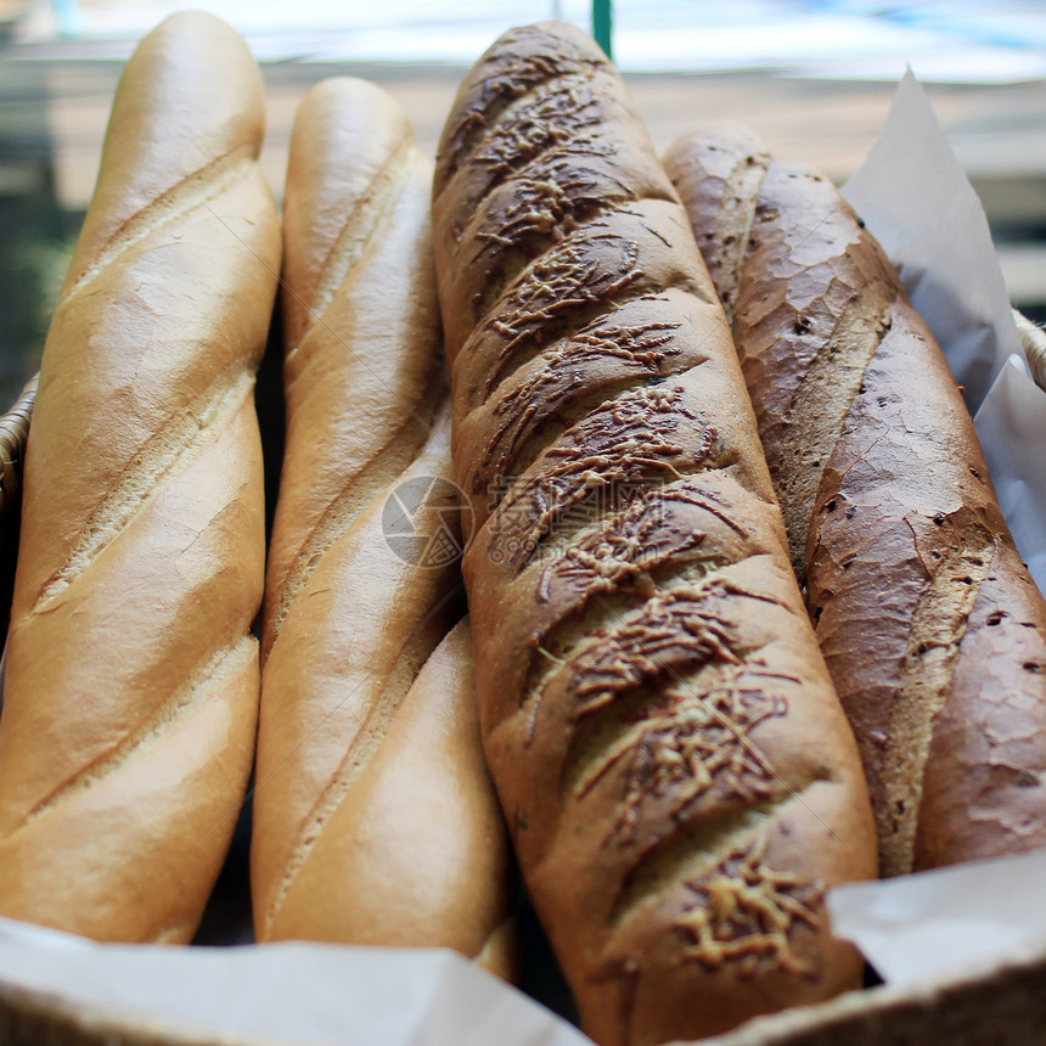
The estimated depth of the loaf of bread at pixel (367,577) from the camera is 454 millimetres.
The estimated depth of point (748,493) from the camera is 427 millimetres.
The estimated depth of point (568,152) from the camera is 483 millimetres.
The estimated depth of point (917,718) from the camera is 406 millimetres.
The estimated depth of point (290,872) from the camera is 404 millimetres.
